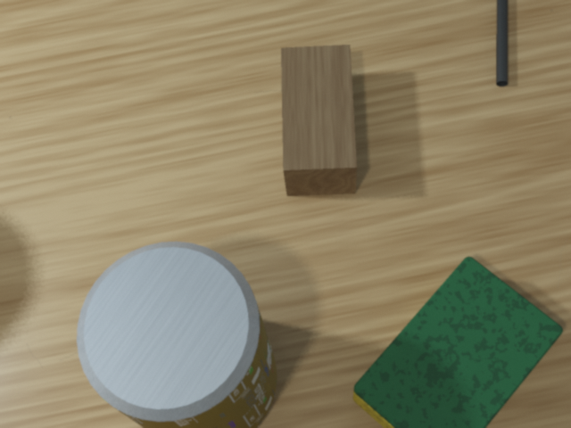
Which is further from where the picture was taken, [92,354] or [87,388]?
[87,388]

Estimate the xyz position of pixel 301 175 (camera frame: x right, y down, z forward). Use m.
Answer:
(0.008, -0.021, 0.452)

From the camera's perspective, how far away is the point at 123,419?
17.18 inches

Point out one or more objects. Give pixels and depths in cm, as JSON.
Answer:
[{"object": "can", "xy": [177, 340], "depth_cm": 33.7}]

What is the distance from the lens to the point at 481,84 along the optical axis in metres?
0.497

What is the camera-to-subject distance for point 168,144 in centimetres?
49.4

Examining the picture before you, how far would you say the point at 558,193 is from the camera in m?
0.469

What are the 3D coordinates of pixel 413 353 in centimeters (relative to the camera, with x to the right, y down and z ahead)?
(6.1, 6.7, 41.0)

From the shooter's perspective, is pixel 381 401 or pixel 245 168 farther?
pixel 245 168

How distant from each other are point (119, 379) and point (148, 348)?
0.053ft

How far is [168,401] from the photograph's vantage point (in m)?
0.328

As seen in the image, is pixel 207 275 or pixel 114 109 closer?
pixel 207 275

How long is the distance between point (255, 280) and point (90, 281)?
9.0cm

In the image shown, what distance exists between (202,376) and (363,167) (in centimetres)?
19.1

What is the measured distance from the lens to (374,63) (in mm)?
507

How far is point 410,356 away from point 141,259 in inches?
5.58

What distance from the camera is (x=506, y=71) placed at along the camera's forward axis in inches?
19.38

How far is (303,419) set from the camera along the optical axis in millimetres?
431
